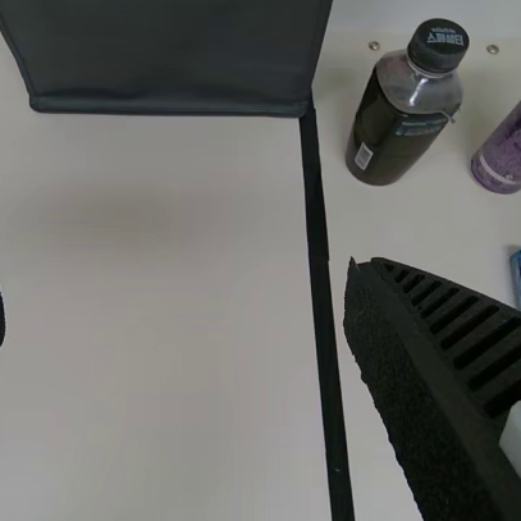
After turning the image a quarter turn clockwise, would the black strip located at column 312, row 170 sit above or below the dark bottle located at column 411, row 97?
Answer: above
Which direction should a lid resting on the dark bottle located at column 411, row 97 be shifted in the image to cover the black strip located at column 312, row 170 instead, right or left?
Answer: left
